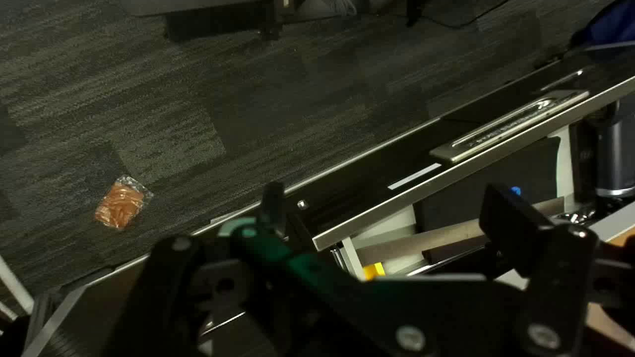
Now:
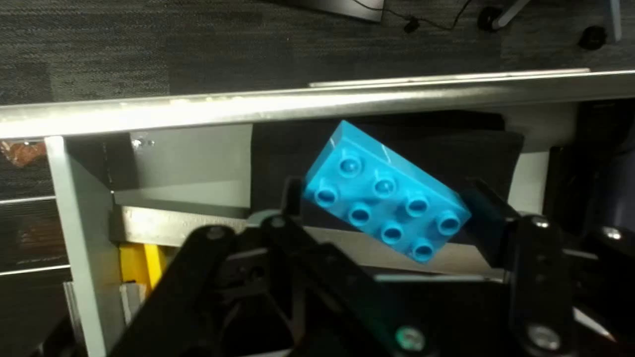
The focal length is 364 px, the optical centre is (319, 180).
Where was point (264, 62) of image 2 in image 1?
[282, 76]
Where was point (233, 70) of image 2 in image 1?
[259, 92]
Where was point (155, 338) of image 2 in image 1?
on the gripper
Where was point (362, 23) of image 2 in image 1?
[351, 13]
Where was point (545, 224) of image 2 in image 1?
on the gripper
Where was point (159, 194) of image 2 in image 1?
[365, 238]
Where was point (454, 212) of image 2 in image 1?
moved
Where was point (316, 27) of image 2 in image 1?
[314, 31]
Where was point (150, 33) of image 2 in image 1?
[183, 86]
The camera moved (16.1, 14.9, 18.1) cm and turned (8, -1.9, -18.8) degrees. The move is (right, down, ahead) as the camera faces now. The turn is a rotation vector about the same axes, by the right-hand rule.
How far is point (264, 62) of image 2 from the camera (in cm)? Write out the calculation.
Same point in image 1: (282, 76)
Lens distortion: small
With the camera's turn undone = (282, 76) rotated by (-8, 1.9, 18.8) degrees = (321, 124)
Disparity in y = 124 − 62 = 62 px
Pixels from centre = 124 − 180 = -56 px
Depth = (focal length × move down − pixels from centre × move ahead) / disparity = (364 × 14.9 − (-56) × 18.1) / 62 = (5423.6 − (-1013.6)) / 62 = 6437.2 / 62 = 103.8 cm
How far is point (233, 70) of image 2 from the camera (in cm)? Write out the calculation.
Same point in image 1: (259, 92)
Lens distortion: small
With the camera's turn undone = (259, 92) rotated by (-8, 1.9, 18.8) degrees = (295, 132)
Disparity in x = 295 − 233 = 62 px
Pixels from centre = 295 − 319 = -24 px
Depth = (focal length × move right − pixels from centre × move ahead) / disparity = (364 × 16.1 − (-24) × 18.1) / 62 = (5860.4 − (-434.4)) / 62 = 6294.8 / 62 = 101.5 cm
